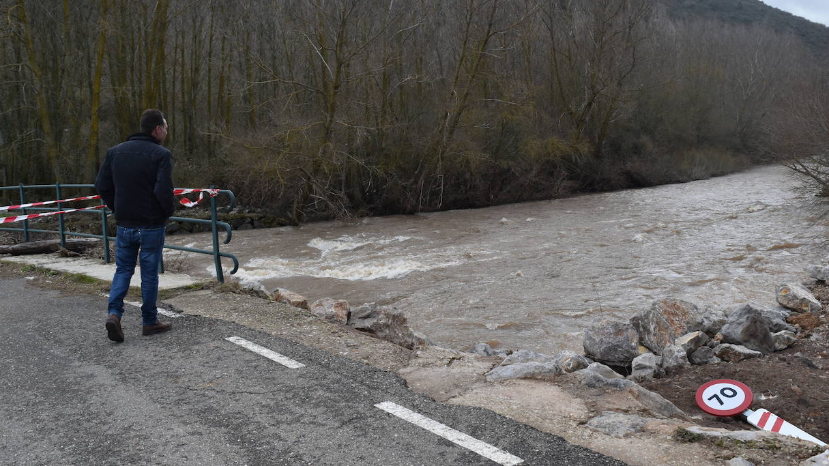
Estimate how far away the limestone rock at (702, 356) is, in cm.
732.8
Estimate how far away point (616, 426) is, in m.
4.13
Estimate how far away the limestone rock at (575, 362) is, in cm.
605.9
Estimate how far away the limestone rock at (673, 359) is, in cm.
703.9
